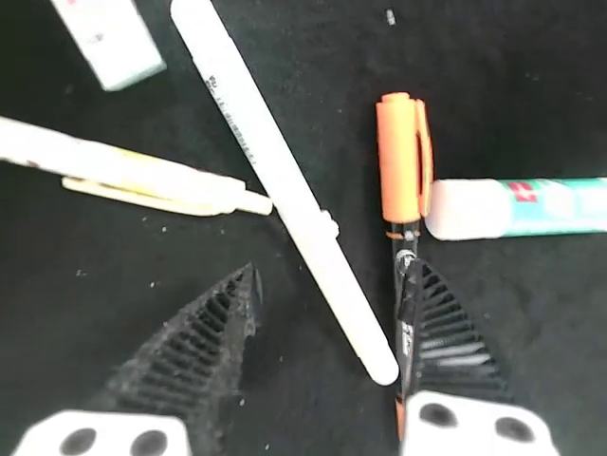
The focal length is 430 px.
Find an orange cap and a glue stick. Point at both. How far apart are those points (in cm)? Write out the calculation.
Orange cap: pixel (403, 133), depth ≈ 13.7 cm
Glue stick: pixel (475, 208), depth ≈ 14.3 cm
Difference in the image plane ≈ 3.5 cm
Depth difference = 14.3 - 13.7 = 0.6 cm
Total distance = √(difference in the image plane² + depth difference²) = √(3.5² + 0.6²) = 3.6 cm
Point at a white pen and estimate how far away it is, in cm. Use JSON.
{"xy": [220, 64], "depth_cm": 11.7}
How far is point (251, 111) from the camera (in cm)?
12.3
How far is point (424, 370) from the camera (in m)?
0.088
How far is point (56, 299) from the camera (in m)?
0.133
